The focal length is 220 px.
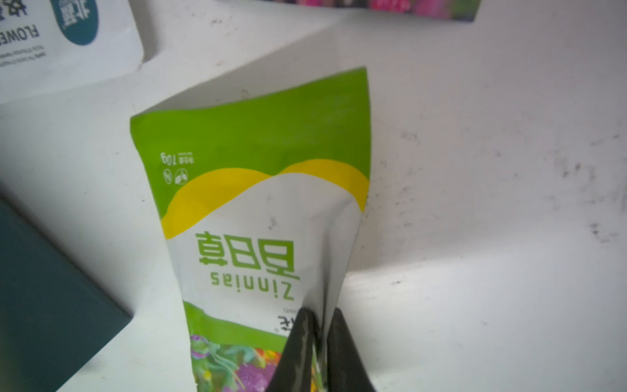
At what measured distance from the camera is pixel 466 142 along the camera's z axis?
88 mm

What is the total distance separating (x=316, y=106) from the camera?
0.284ft

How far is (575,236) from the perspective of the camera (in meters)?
0.092

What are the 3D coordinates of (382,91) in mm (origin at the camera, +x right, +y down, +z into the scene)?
(27, -38, 87)

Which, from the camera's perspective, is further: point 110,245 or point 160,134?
point 110,245

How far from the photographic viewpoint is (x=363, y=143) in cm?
8.9

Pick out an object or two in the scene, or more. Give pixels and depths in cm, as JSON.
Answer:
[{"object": "green-yellow bag", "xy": [258, 203], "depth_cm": 9.8}]

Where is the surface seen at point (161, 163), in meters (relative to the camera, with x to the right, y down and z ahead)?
(-0.071, -0.014, 0.102)

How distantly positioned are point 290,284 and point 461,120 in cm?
9.7

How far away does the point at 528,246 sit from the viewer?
96mm

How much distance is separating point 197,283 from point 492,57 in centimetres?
15.7

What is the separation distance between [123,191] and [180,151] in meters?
0.046

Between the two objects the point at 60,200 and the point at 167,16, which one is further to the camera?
the point at 60,200

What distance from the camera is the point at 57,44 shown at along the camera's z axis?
3.86 inches

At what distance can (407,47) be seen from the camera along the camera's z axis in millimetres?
82

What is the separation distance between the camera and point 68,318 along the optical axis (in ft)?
0.405

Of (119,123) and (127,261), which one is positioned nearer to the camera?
(119,123)
